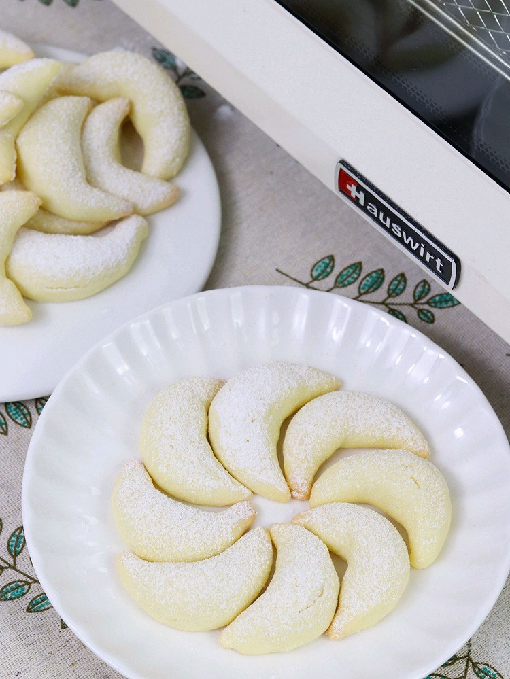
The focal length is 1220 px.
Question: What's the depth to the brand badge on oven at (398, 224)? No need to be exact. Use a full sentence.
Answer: The distance from the camera to the brand badge on oven at (398, 224) is 0.47 metres.

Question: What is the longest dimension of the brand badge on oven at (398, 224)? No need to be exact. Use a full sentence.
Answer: At full length, the brand badge on oven at (398, 224) measures close to 0.06 metres.

